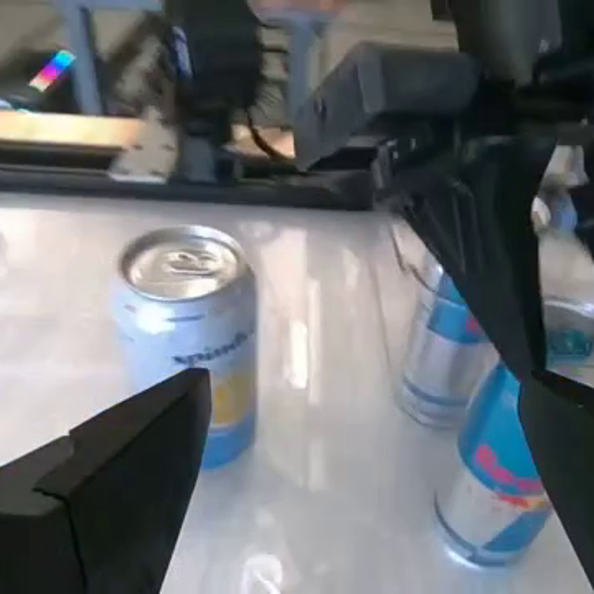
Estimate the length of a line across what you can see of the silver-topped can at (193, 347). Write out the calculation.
Real span ≈ 5.8 cm
Edge pixels: (124, 347), (256, 347)
Span in the image = 256 - 124 = 132 px
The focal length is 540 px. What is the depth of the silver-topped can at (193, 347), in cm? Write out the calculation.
Distance = focal length · real span / span in the image = 540 · 5.8 / 132 = 23.7 cm
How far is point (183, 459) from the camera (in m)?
0.091
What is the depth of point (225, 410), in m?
0.261
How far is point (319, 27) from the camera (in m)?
1.435
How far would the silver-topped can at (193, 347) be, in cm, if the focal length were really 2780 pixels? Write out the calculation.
Distance = focal length · real span / span in the image = 2780 · 5.8 / 132 = 122.2 cm
